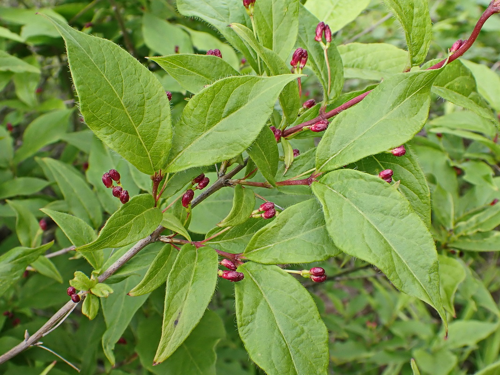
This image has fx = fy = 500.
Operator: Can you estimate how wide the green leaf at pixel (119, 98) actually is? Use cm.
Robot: Somewhere near 3.1cm.
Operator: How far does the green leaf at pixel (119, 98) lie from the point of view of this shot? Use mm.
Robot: It's 191mm away.
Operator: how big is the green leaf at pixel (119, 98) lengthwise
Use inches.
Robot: close to 2.8in
